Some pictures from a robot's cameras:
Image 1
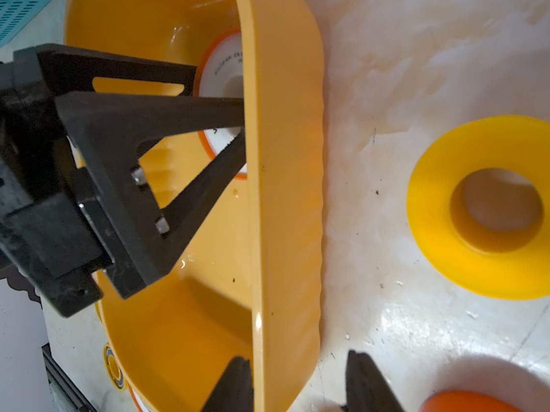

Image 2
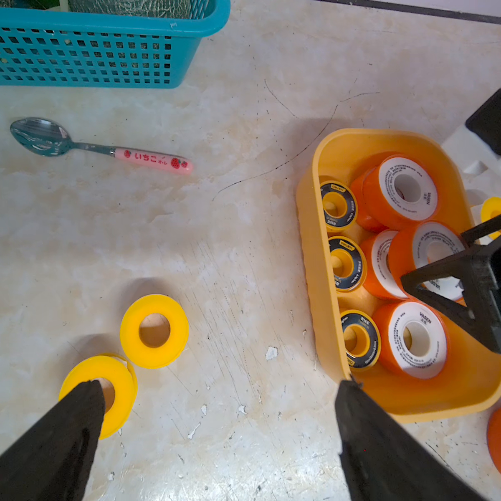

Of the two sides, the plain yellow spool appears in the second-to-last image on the right.
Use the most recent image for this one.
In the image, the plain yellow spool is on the left.
